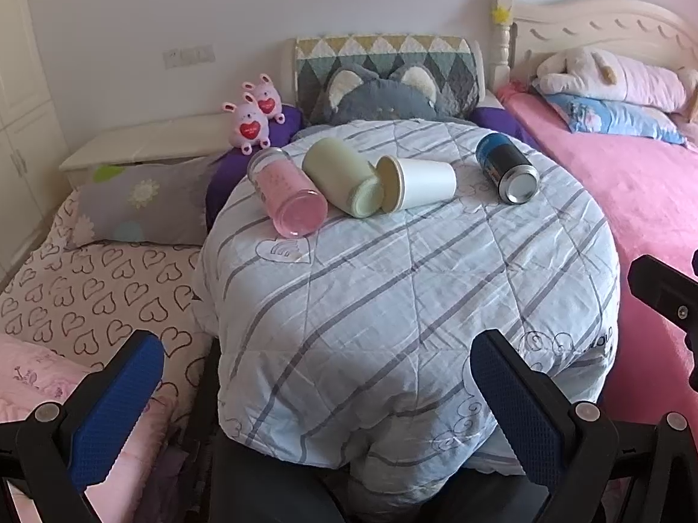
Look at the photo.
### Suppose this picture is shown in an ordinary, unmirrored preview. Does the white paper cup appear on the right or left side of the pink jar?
right

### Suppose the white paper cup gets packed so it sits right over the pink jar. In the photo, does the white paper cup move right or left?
left

